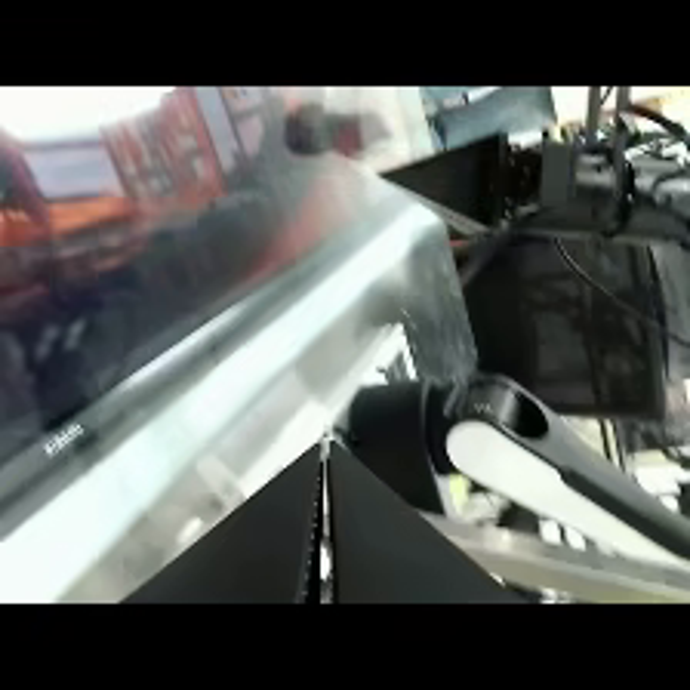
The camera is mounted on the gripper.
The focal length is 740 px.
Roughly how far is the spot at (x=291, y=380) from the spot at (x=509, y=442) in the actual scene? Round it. 18 cm
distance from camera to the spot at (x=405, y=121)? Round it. 99 cm
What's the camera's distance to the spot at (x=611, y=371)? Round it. 144 cm
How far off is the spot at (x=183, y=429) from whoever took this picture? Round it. 48 cm
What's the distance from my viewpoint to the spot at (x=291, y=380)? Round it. 61 cm
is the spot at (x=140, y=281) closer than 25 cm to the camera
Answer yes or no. no
